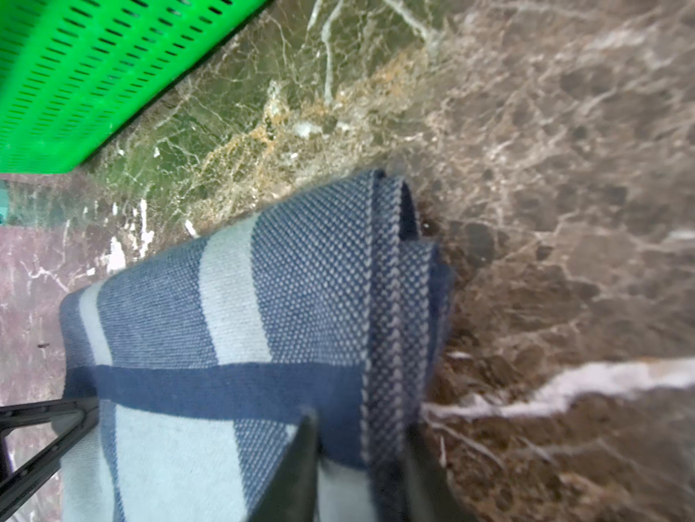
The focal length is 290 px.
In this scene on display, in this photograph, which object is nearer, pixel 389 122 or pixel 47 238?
pixel 389 122

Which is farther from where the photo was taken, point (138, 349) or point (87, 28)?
point (138, 349)

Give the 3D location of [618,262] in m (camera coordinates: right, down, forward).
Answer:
(0.071, 0.000, 0.075)

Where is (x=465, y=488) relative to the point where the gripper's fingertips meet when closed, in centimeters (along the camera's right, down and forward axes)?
(3.7, 1.9, 0.1)

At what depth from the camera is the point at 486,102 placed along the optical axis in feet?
0.300

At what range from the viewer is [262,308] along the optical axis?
10.6cm

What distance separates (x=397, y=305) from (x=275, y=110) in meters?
0.111

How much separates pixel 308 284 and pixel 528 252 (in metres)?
0.067

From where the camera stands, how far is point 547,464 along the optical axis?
3.29 inches

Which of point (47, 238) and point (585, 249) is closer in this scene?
point (585, 249)

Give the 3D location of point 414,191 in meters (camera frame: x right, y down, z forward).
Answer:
(0.024, -0.023, 0.104)

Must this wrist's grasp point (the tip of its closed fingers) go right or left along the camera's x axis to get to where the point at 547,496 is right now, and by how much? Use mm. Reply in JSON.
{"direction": "right", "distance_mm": 56}

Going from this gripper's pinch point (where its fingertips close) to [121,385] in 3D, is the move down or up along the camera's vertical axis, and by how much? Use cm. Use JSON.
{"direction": "down", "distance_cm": 2.0}

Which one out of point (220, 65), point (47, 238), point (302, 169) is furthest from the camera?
point (47, 238)

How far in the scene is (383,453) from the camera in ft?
0.250

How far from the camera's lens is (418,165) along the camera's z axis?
0.103 metres

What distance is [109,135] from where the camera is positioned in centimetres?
22.5

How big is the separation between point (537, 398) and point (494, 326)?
22 millimetres

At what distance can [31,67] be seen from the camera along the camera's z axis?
13.7cm

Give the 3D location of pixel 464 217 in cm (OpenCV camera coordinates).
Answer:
(3.8, -1.3, 9.5)

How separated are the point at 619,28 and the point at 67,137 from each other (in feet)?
0.970

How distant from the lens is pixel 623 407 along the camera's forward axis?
0.075 metres

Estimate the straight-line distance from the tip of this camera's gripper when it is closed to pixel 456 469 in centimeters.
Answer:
3.7

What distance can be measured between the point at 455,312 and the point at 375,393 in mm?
39

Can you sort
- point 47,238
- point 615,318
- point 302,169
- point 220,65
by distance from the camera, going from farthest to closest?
1. point 47,238
2. point 220,65
3. point 302,169
4. point 615,318

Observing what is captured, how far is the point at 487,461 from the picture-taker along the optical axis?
92 millimetres

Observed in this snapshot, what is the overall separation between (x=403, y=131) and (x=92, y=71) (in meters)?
0.160
